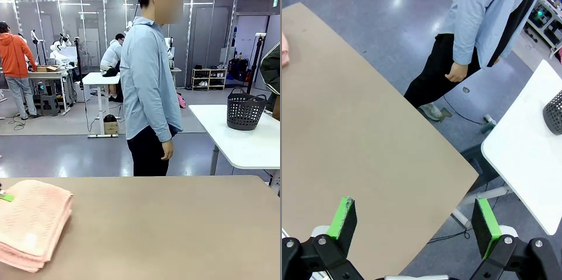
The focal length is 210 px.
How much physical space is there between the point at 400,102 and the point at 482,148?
0.371 metres

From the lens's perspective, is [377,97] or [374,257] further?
[377,97]

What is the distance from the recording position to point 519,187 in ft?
2.707

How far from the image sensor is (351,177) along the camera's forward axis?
1.954 ft

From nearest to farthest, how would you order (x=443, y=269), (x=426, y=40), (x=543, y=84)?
1. (x=543, y=84)
2. (x=443, y=269)
3. (x=426, y=40)

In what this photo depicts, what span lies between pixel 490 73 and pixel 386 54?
4.167 ft

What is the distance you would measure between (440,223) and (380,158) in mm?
281

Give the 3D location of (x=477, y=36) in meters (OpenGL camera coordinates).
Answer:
(0.246, 0.444, -0.820)

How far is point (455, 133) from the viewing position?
1.873 metres

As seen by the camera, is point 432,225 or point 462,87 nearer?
point 432,225

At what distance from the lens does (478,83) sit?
224.4cm

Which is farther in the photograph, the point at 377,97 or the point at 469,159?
the point at 469,159

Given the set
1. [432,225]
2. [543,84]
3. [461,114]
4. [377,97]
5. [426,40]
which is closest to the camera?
[432,225]

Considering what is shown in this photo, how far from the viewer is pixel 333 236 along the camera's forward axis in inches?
3.78

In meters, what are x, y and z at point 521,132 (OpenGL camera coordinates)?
(0.482, 0.036, -0.948)

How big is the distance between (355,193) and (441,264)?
123.4cm

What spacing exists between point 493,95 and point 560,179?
149.5cm

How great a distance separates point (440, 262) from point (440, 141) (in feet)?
3.858

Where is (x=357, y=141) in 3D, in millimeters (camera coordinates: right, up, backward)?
(-202, -4, -643)

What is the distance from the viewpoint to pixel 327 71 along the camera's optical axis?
69.9 cm

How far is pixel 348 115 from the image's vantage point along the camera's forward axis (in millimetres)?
665

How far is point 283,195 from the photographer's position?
0.500 m

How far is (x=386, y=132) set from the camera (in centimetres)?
69.1
